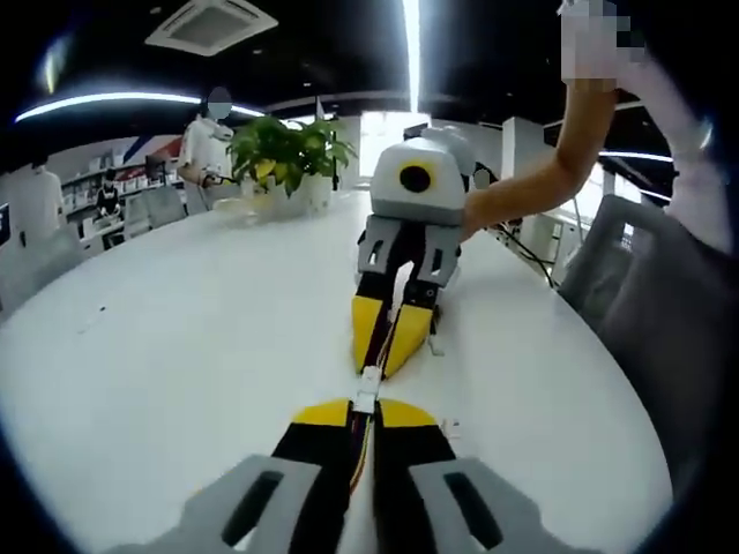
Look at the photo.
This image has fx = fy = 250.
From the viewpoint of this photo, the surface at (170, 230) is 64.6 centimeters away.
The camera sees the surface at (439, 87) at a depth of 319.6 centimeters.
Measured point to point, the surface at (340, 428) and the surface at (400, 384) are 7.0 centimeters apart.
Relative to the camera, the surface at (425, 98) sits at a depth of 372.9 centimeters.
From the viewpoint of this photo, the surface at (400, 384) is 14.4 centimeters away.
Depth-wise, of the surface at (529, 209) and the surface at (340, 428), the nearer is the surface at (340, 428).
